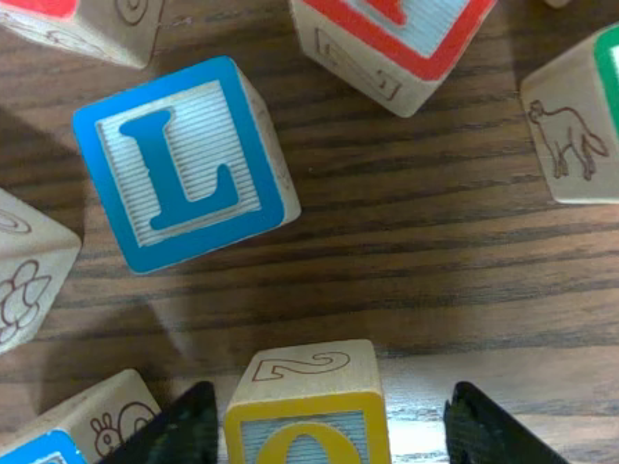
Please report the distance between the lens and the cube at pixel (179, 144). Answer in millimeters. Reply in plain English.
76 mm, roughly.
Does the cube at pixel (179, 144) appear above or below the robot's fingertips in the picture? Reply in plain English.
In the picture, the cube at pixel (179, 144) is above the robot's fingertips.
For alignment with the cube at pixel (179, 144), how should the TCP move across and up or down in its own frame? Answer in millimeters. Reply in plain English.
It's 24 mm to the left and 55 mm up.
